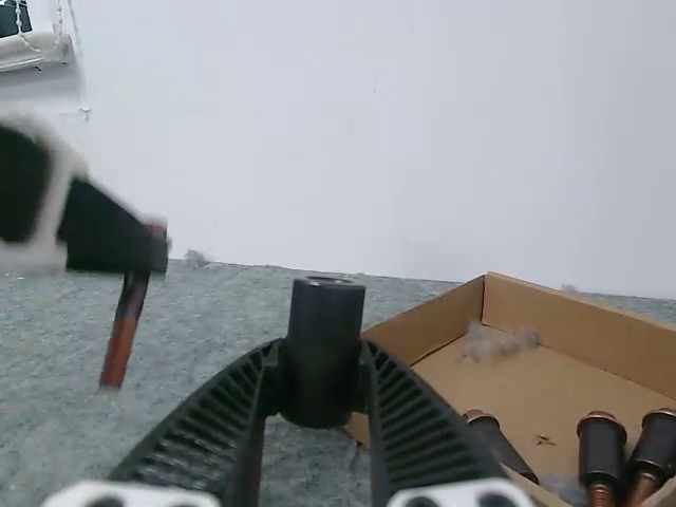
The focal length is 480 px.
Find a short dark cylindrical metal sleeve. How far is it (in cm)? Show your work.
Location: (322, 343)
Endpoints: (284, 349), (358, 356)
Apparent size = sqrt((358 - 284)^2 + (356 - 349)^2) = 74 px
Actual size: about 1.9 cm
Depth = focal length * actual size / apparent size = 480 * 1.9 / 74 = 12.3 cm
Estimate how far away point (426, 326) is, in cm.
29.5
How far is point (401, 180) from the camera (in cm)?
41.8
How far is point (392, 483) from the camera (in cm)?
7.9
